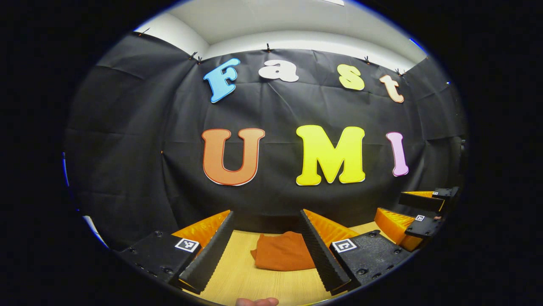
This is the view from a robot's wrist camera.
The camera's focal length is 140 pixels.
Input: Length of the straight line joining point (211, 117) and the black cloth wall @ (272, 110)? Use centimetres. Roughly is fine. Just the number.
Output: 32
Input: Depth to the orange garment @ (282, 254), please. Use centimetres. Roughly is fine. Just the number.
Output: 43
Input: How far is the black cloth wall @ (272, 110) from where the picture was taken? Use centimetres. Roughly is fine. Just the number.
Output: 63
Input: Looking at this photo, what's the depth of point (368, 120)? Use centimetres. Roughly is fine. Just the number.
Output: 57
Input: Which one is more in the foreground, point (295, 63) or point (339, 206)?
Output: point (339, 206)
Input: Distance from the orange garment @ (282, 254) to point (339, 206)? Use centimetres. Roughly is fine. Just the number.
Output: 36
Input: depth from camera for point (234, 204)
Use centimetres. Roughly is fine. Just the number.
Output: 59
